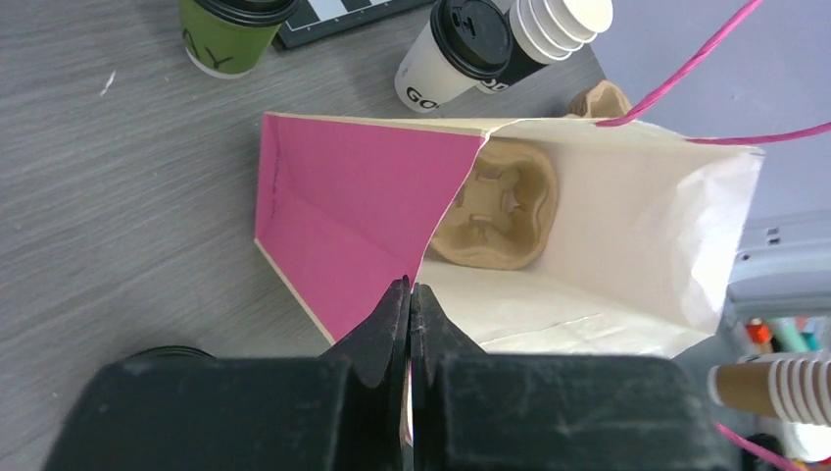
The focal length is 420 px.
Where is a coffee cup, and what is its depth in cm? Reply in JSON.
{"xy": [457, 56], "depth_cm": 38.5}
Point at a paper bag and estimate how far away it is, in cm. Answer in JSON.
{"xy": [618, 293], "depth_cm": 29.7}
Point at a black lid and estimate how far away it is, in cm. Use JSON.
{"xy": [468, 24], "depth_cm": 39.0}
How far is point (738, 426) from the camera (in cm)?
69.9
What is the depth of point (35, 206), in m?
0.30
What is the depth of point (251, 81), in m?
0.40
